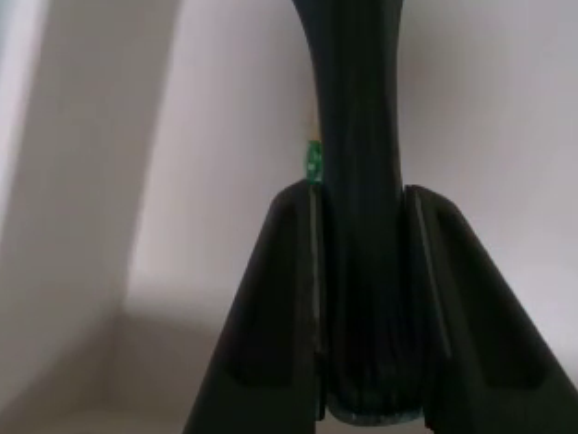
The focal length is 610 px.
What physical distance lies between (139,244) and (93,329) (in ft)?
0.217

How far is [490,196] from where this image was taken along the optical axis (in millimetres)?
375

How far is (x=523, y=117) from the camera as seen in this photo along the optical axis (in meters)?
0.375

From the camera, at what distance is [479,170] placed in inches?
14.89

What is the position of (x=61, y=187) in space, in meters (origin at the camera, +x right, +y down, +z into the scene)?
(-0.119, -0.016, 0.324)

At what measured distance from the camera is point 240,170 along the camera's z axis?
1.348 ft

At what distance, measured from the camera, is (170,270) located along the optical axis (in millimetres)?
412

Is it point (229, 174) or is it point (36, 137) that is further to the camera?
point (229, 174)

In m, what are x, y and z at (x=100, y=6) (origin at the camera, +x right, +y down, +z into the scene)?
(-0.101, -0.113, 0.329)

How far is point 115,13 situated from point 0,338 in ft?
0.603

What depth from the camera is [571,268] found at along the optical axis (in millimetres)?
361

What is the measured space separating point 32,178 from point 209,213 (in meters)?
0.134

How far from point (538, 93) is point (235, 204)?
208 mm

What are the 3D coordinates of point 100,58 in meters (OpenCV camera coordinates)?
(-0.103, -0.087, 0.337)

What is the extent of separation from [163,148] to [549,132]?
0.831ft

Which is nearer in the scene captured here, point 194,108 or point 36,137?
point 36,137

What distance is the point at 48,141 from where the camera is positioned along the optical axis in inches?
12.10

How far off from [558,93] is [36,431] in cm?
36.4

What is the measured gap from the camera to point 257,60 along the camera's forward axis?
16.22 inches

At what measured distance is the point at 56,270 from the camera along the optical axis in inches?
13.09
